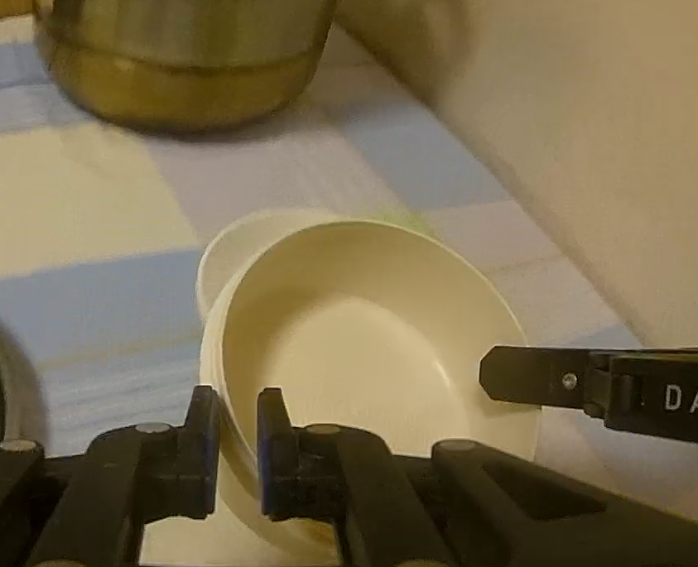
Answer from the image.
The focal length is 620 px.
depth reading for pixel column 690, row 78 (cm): 39
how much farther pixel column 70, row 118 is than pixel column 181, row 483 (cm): 35
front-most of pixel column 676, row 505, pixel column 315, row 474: pixel column 315, row 474
